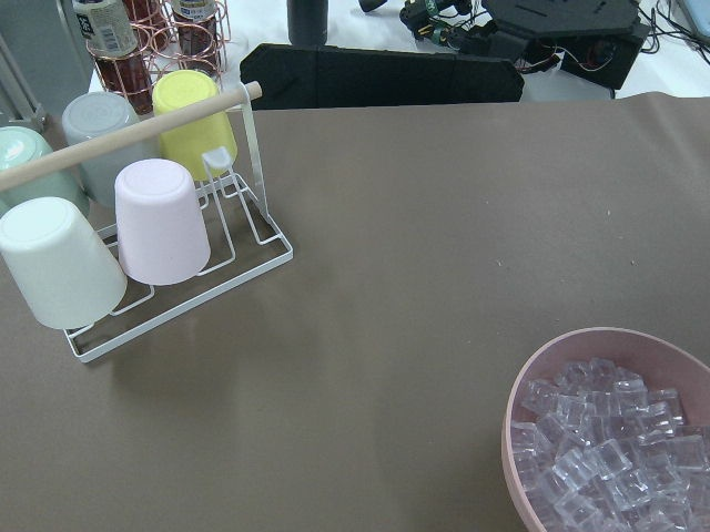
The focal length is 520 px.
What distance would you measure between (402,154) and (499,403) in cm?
32.8

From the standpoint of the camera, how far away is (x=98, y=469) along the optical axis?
428mm

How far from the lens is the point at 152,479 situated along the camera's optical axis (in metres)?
0.426

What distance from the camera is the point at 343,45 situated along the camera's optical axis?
935mm

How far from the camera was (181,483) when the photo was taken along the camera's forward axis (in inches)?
16.75

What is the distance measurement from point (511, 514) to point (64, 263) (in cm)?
40.2

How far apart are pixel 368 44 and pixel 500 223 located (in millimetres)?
516

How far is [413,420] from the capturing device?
0.466 metres

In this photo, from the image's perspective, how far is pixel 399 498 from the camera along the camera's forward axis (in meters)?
0.430

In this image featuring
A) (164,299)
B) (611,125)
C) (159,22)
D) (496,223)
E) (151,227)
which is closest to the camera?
(151,227)

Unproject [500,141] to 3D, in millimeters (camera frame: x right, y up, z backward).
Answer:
(190, 167, -674)

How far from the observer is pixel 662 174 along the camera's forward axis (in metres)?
0.659

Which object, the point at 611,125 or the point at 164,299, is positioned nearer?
the point at 164,299

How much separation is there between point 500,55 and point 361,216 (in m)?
0.401

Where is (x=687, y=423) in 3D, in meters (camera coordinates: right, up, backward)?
(0.274, -0.128, -0.425)

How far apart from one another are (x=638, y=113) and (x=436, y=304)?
0.441 metres

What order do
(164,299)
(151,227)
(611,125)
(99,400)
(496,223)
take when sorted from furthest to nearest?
1. (611,125)
2. (496,223)
3. (164,299)
4. (99,400)
5. (151,227)

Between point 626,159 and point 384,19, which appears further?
point 384,19

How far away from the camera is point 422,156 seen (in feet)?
2.134

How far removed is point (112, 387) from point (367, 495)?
247 mm

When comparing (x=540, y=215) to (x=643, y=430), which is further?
(x=540, y=215)

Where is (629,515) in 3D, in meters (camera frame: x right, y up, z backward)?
(0.200, -0.181, -0.376)

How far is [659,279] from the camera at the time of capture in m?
0.568
